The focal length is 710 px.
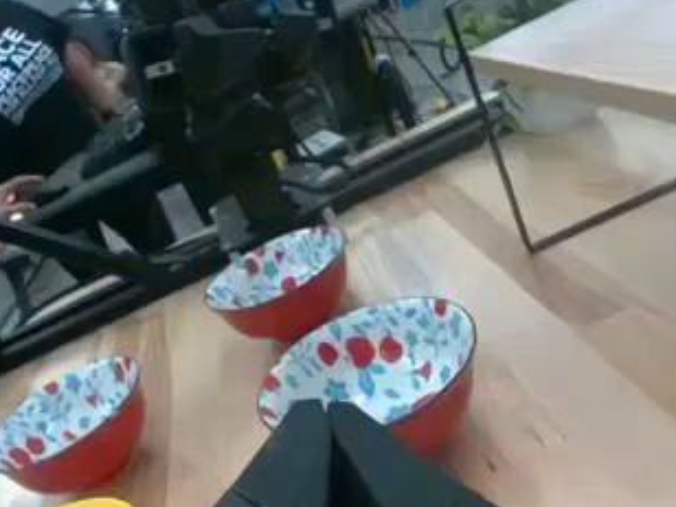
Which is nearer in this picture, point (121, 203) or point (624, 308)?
point (624, 308)

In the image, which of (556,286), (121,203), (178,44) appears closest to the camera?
(556,286)

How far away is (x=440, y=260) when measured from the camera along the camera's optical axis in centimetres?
57.0

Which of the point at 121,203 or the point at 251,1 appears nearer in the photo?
the point at 251,1

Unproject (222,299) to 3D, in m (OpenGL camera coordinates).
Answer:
(-0.093, -0.037, -0.563)

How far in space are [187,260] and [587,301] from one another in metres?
0.438

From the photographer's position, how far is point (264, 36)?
544 millimetres

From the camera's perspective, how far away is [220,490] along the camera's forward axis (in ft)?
1.355

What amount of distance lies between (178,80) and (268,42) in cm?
7.7

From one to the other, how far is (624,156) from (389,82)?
1002mm

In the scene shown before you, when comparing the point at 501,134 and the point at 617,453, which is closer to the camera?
the point at 617,453

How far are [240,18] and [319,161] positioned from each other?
0.249 metres

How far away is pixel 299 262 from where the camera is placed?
0.581 meters

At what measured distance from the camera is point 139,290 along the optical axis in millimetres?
757

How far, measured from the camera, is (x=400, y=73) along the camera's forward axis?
156.2 cm

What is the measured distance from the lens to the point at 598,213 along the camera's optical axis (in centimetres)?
53.9

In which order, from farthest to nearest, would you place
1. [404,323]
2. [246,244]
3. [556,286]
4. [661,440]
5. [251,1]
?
[246,244] → [251,1] → [556,286] → [404,323] → [661,440]

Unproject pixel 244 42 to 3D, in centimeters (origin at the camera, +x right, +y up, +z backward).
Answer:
(-7.1, 15.6, -53.5)

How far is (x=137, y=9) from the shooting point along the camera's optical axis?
1.990ft

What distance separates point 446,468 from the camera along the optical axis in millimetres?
360

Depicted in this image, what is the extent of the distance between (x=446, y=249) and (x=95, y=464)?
0.316 meters

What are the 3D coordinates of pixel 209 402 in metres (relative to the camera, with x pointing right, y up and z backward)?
(-0.095, -0.110, -0.512)

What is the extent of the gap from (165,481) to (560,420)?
0.245 metres
